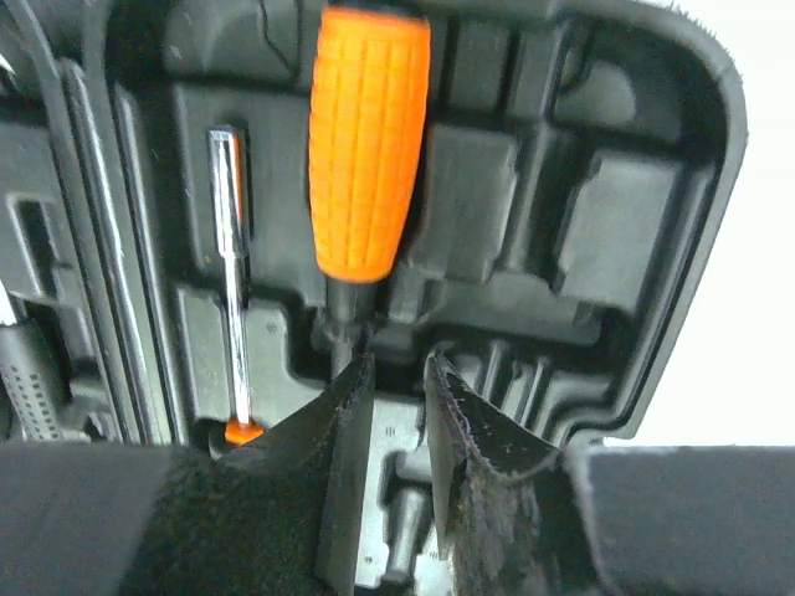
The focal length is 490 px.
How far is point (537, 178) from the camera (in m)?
0.126
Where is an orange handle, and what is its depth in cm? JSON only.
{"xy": [374, 56], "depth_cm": 10.4}
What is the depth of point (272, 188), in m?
0.136
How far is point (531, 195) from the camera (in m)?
0.128
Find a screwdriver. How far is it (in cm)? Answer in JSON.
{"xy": [230, 198], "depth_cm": 13.1}
